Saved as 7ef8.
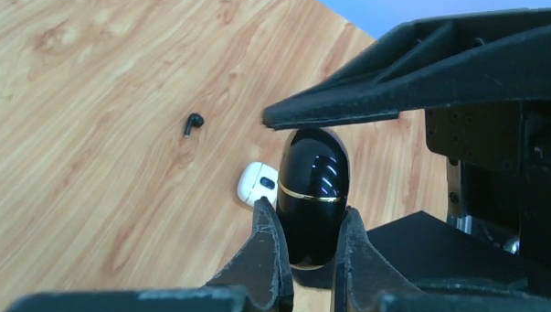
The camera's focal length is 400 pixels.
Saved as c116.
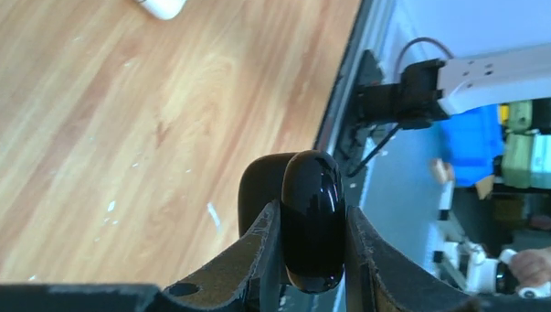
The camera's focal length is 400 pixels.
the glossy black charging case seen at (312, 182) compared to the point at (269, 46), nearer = glossy black charging case seen at (312, 182)
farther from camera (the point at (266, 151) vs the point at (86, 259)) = point at (266, 151)
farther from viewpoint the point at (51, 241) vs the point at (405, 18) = point at (405, 18)
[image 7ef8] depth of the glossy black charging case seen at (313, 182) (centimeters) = 11.9
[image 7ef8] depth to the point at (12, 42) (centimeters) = 45.2
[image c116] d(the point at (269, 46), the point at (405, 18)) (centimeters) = 45.5
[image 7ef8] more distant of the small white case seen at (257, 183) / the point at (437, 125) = small white case seen at (257, 183)
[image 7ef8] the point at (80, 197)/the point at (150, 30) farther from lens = point at (150, 30)
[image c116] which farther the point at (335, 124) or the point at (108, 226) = point at (335, 124)
